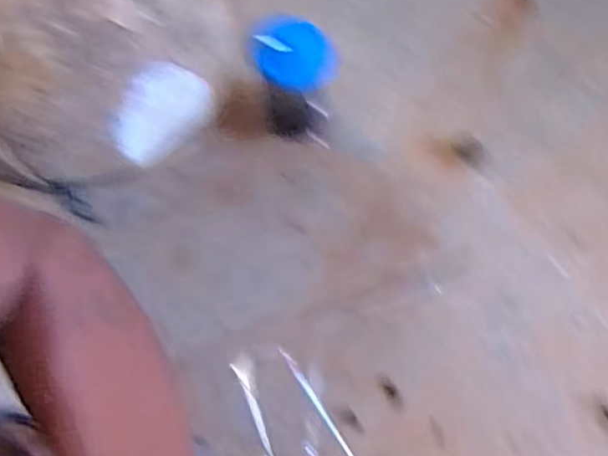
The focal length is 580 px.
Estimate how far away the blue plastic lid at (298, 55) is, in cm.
57.2
